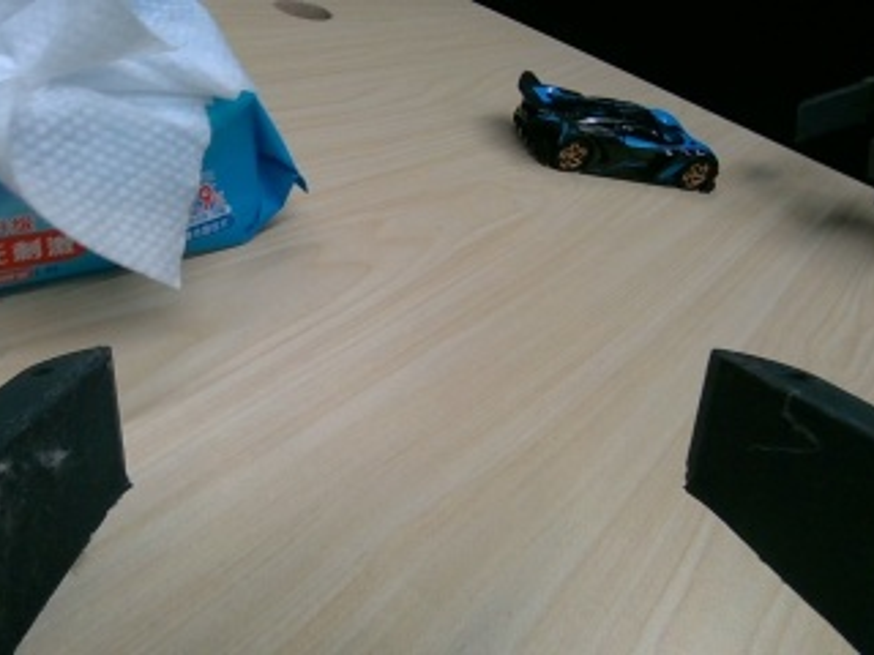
> To reach the wipe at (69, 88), which way would the car need to slide across the image, right or left? Return JSON.
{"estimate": "left"}
> With respect to the wipe, where is the car in depth from the camera: farther or closer? Return JSON.
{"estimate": "farther"}
